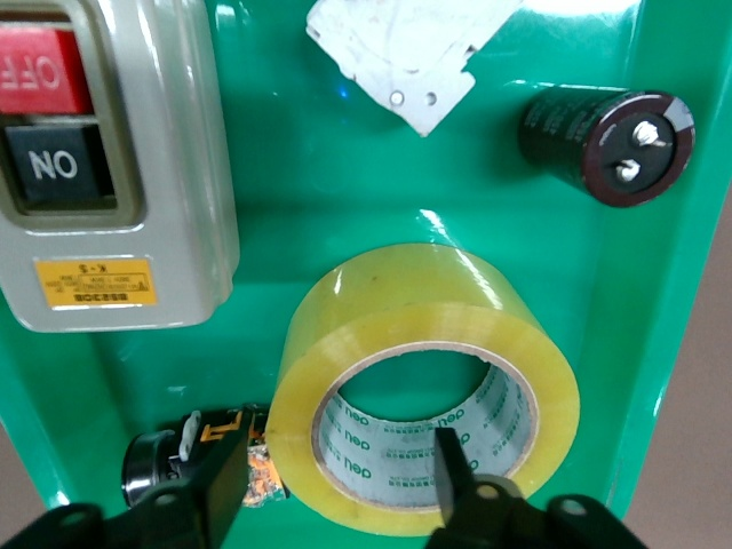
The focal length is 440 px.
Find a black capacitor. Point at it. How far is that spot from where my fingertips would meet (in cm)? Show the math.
Where the fingertips would meet: at (341, 447), depth ≈ 16.4 cm
Black capacitor: at (619, 143), depth ≈ 11.4 cm
Forward = object depth - fingertip depth = 11.4 - 16.4 = -5.0 cm
Right of the fingertips ≈ 7.5 cm
Down from the fingertips ≈ -9.8 cm
Distance = √(forward² + right² + down²) = √((-5.0)² + 7.5² + (-9.8)²) = 13.3 cm
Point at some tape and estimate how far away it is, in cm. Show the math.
Position in the image: (407, 297)
Edges: (268, 442), (546, 336)
Span in pixels = √((546 - 268)² + (442 - 336)²) = 298 px
Physical span ≈ 10.0 cm
Distance = focal length · physical span / span in pixels = 440 · 10.0 / 298 = 14.8 cm
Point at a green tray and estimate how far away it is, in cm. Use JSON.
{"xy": [336, 180], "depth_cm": 16.3}
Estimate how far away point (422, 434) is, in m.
0.209
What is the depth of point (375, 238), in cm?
17.3
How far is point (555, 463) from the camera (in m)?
0.166
